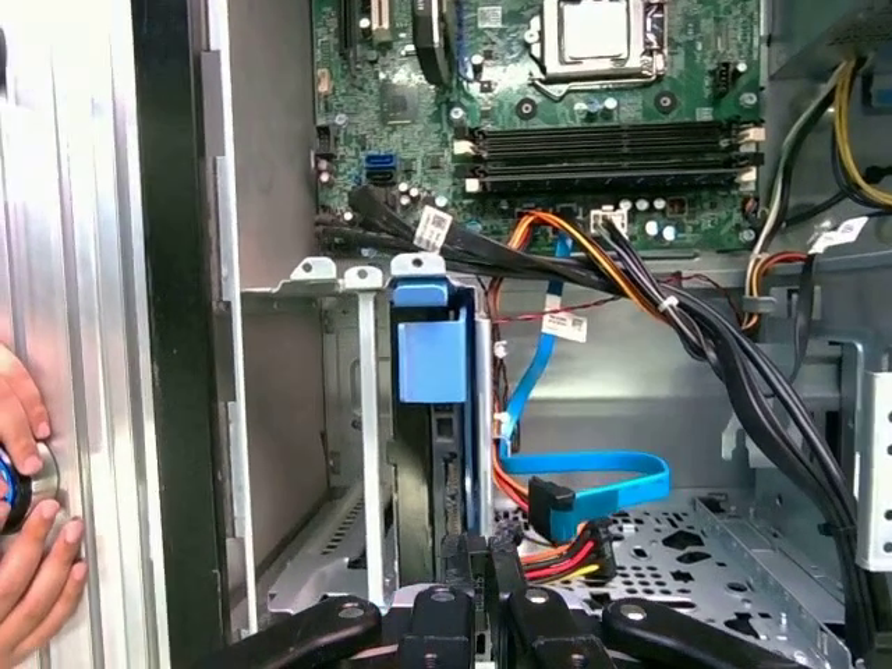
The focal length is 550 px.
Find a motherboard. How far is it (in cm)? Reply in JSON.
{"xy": [593, 112], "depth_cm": 29.9}
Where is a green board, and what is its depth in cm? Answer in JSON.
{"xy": [377, 101], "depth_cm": 31.0}
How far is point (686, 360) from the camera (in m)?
0.325
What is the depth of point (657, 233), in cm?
30.0
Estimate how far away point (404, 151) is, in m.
0.311
